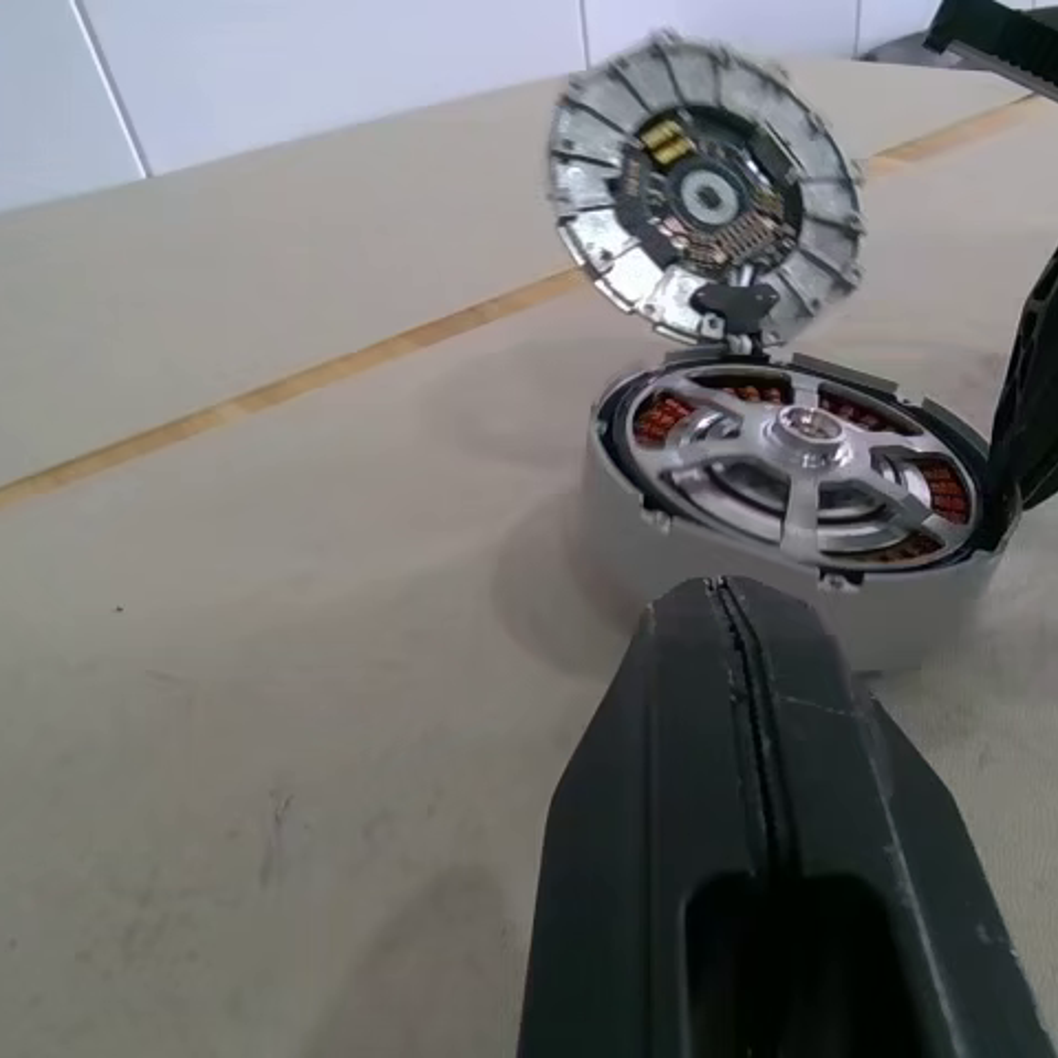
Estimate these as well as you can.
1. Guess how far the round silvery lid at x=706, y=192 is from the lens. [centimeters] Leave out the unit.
20.4
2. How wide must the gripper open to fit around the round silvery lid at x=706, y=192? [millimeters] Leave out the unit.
64
